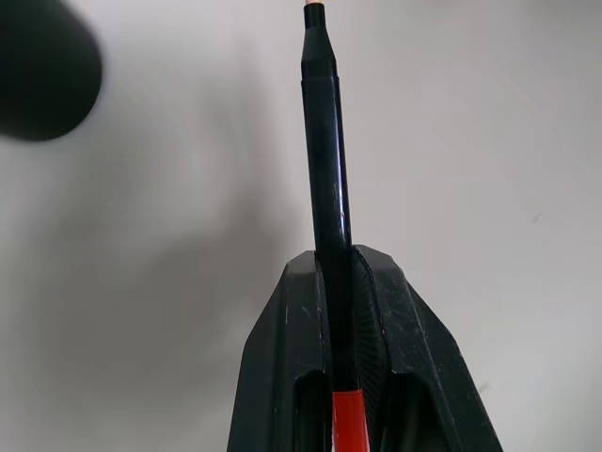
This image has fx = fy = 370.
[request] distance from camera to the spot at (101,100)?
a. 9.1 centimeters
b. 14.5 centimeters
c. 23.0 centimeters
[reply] b
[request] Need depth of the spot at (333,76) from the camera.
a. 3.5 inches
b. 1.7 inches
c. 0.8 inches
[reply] a
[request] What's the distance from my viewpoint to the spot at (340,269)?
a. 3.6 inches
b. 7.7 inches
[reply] a
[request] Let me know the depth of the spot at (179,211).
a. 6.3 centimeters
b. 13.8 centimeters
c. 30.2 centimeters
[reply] b
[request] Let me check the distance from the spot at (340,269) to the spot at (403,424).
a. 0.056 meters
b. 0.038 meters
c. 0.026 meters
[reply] b
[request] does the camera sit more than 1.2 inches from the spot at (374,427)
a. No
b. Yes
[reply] b
